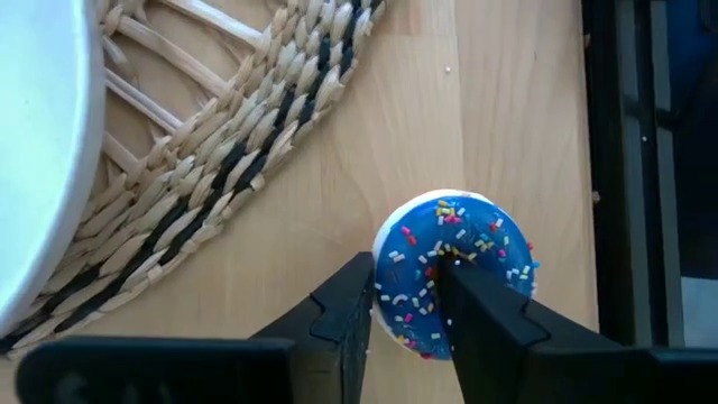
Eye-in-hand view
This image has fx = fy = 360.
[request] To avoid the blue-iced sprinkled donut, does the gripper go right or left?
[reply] left
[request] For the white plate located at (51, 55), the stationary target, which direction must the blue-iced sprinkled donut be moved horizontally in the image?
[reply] left
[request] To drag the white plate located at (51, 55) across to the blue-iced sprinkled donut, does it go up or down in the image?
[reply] down
